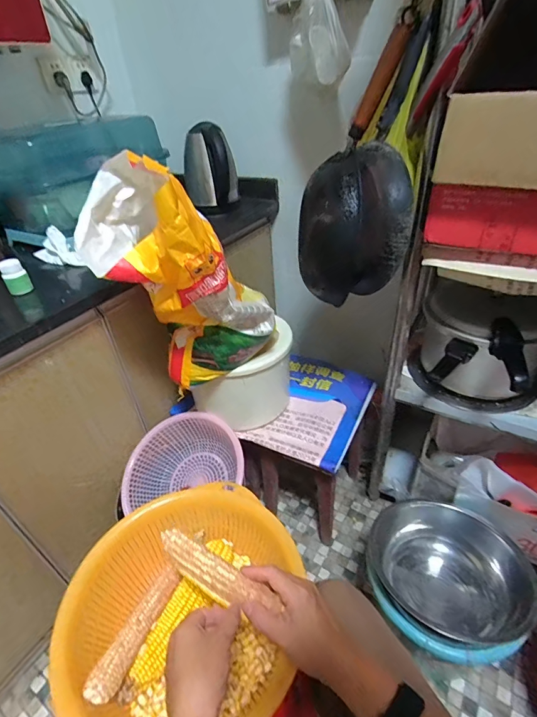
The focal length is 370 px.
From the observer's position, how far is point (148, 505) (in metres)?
0.58

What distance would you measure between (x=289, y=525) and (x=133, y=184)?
1.03 metres

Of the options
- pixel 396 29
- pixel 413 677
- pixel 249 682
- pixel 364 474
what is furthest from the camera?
pixel 364 474

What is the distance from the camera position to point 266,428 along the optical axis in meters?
1.00

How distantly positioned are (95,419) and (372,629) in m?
0.72

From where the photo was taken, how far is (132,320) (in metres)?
0.87

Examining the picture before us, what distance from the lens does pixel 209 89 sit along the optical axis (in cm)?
117.6

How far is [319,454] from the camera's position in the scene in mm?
903

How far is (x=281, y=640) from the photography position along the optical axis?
37.4 cm

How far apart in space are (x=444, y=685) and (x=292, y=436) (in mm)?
647

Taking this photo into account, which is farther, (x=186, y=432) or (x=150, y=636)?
(x=186, y=432)

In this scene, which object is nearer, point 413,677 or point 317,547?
point 413,677

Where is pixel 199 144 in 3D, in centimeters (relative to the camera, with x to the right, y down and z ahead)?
(-18.0, -56.2, 98.1)

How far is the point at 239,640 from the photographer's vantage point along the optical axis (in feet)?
1.64

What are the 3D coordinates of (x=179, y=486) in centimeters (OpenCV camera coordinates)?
(-24.1, 34.4, 100.6)

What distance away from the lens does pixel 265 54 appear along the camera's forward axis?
101.4 cm

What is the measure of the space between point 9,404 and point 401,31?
36.75 inches

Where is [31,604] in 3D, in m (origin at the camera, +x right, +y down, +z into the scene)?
(-0.547, 0.567, 0.861)

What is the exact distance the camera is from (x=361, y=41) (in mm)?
864

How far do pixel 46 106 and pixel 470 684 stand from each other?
71.76 inches

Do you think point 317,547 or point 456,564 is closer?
point 456,564

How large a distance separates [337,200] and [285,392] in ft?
1.91

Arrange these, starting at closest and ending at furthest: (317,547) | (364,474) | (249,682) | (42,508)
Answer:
(249,682)
(42,508)
(317,547)
(364,474)
